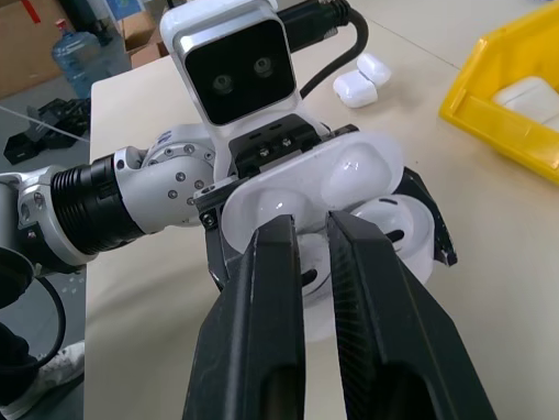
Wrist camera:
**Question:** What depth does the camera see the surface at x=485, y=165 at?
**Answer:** 13.4 in.

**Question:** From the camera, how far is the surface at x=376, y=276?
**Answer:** 2.7 in.

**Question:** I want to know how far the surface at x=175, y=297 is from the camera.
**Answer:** 12.7 in.

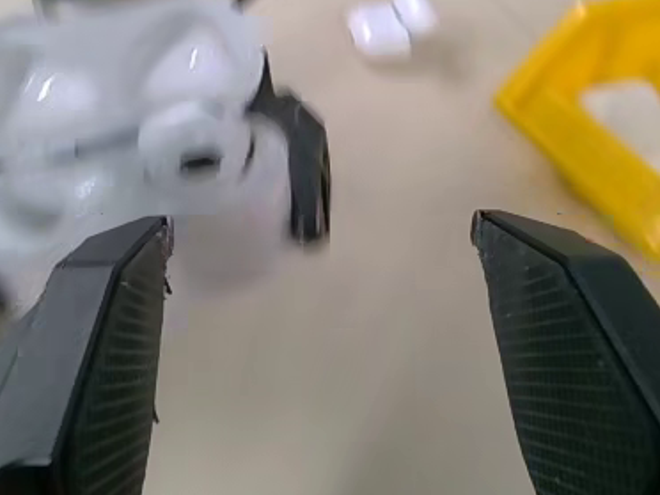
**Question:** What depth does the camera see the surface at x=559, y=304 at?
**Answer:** 3.0 in.

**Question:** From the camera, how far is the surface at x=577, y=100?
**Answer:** 15.2 in.

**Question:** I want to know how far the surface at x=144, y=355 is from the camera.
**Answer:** 3.2 in.

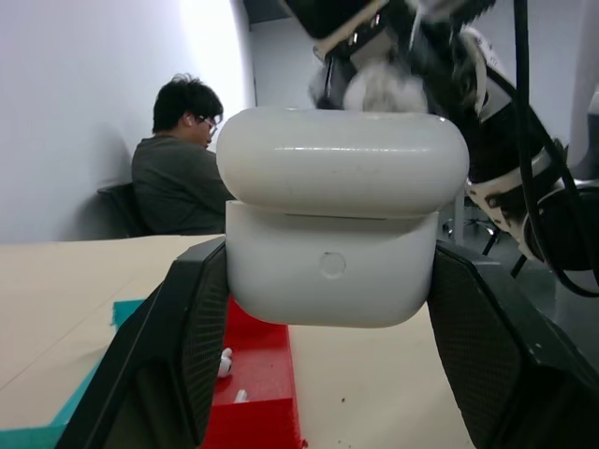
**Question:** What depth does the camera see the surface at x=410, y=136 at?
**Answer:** 3.0 in.

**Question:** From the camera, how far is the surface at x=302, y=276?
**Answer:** 3.3 in.

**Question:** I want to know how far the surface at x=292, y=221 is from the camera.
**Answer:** 3.3 in.

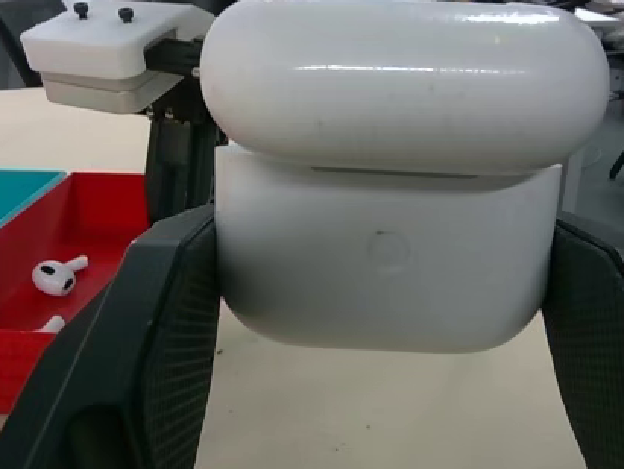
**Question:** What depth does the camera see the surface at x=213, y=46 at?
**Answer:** 3.1 in.

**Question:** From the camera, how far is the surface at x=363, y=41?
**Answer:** 2.9 in.

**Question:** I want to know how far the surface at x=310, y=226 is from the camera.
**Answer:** 3.3 in.

